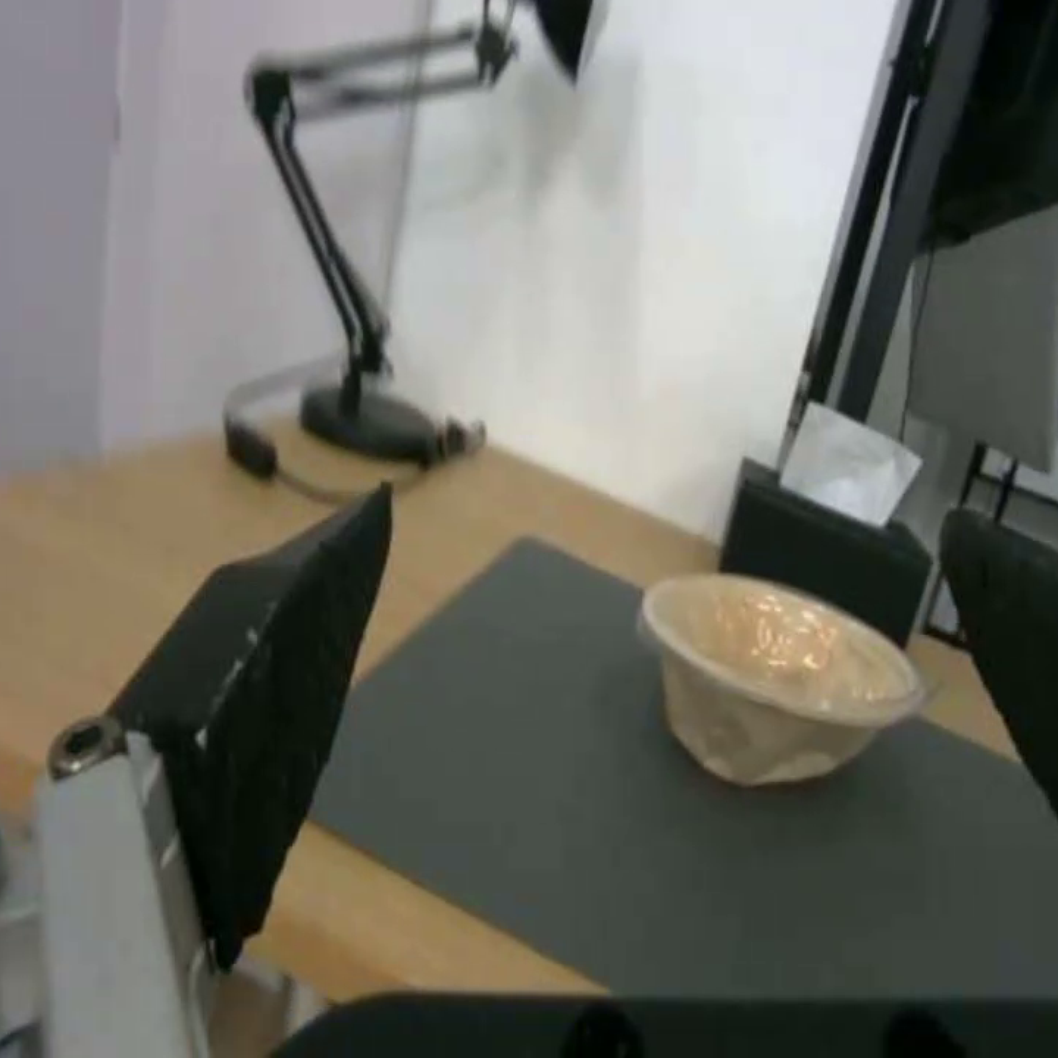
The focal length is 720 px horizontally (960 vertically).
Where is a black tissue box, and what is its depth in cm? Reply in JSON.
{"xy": [794, 541], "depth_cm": 72.1}
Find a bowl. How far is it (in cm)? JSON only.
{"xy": [744, 714], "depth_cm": 41.7}
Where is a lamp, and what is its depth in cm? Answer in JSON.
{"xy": [362, 420], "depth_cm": 74.8}
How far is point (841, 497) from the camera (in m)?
0.757
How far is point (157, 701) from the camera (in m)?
0.077
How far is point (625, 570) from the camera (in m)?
0.714
